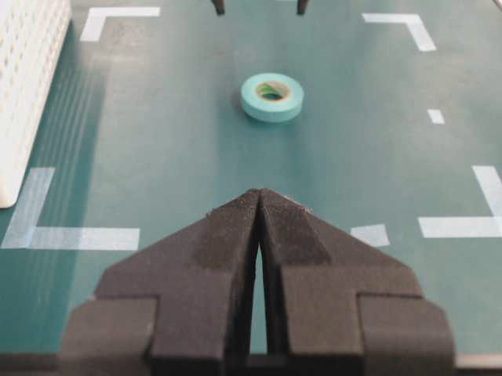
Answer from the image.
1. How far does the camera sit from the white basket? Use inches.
14.5in
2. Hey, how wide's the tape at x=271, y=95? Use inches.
2.0in
